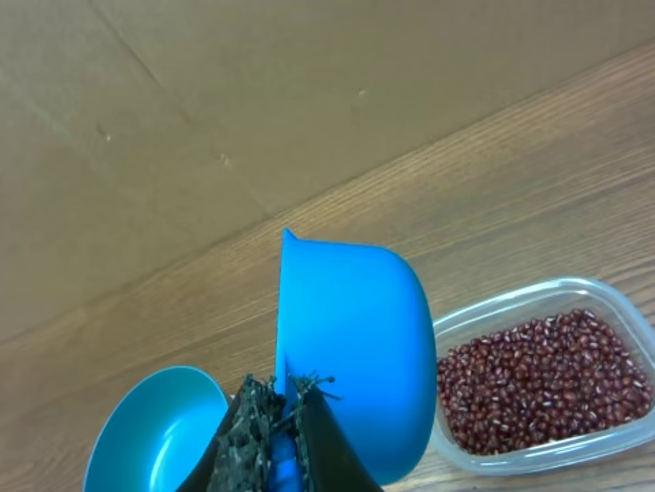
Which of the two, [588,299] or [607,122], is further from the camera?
[607,122]

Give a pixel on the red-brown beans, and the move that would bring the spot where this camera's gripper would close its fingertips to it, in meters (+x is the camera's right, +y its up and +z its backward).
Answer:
(542, 376), offset (0.160, -0.058, -0.232)

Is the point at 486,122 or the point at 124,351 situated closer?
the point at 486,122

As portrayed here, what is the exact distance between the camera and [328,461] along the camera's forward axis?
61 millimetres

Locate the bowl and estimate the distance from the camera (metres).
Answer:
(153, 431), 0.441 metres

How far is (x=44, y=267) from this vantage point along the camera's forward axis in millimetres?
652

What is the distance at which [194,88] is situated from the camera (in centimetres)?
48.3

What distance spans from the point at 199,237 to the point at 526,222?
433mm

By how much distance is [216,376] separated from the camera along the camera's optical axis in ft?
1.71

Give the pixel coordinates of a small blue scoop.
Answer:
[351, 357]

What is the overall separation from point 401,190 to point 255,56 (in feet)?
0.76

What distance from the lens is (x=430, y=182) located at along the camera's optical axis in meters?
0.54

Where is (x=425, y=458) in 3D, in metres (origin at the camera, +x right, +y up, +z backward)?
(0.081, -0.177, -0.376)

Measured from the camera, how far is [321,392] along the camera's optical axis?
84 millimetres

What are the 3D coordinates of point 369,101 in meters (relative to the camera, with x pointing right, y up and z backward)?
(0.048, 0.170, -0.526)

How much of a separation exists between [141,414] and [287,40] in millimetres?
414

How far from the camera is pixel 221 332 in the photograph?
556mm

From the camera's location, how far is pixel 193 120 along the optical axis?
20.16 inches

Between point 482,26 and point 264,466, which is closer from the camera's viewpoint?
point 264,466

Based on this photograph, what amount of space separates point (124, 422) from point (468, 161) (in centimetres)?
47.0
